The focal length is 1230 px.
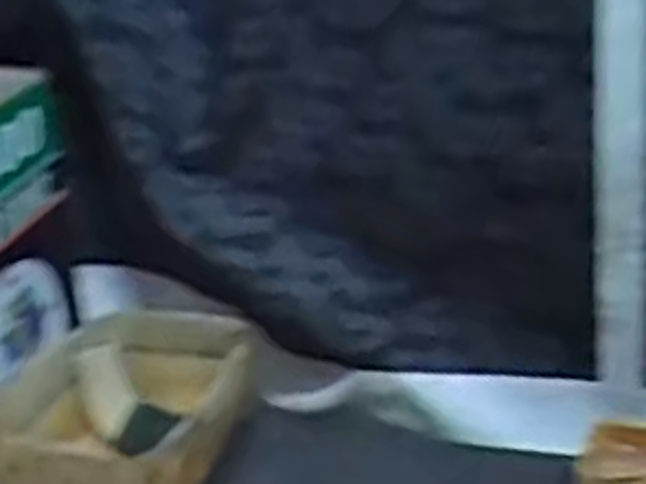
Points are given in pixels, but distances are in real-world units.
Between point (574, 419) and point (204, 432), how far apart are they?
35.5cm

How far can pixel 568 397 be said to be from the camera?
94.8 centimetres

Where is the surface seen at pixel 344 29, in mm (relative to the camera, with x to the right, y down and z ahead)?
(17, -164, 956)

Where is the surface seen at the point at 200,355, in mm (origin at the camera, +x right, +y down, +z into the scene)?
(-83, 77, 824)

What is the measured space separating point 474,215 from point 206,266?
229mm

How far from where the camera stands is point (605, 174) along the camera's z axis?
875mm

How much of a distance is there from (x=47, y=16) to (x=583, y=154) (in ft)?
1.379

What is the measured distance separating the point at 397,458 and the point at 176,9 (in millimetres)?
389

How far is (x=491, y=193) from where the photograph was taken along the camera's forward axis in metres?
0.907

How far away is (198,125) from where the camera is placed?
99.9cm

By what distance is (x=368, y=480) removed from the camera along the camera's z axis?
0.765m

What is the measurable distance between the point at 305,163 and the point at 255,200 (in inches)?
2.97

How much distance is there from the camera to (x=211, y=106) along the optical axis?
3.249 feet

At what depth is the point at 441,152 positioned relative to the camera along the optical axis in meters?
0.913

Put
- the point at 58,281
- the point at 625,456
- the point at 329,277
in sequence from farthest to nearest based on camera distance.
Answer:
the point at 329,277
the point at 58,281
the point at 625,456

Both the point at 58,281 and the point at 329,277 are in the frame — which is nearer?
the point at 58,281

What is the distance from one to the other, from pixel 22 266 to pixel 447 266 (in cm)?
33.9

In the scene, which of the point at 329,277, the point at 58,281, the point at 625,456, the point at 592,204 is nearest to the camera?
the point at 625,456

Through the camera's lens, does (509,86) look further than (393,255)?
No

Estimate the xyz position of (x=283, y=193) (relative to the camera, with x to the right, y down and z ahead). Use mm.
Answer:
(-32, -39, 999)

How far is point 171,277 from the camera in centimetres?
102.8

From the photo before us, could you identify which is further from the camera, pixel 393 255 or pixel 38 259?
pixel 393 255

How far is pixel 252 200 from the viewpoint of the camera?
1.025m
